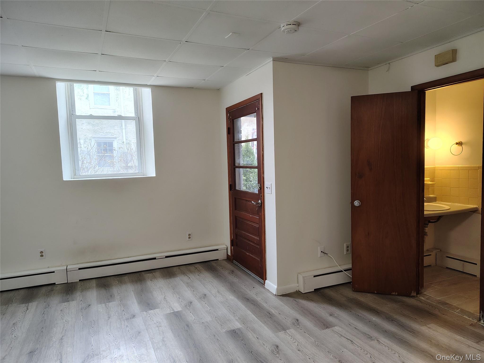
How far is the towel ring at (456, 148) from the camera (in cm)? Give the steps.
Edge pixels: (456, 141), (456, 155)
Real span ≈ 17.1 cm
Span in the image = 155 − 141 = 14 px
Focal length ≈ 340 px
Depth = focal length × real span / span in the image = 340 × 17.1 / 14 = 415.3 cm
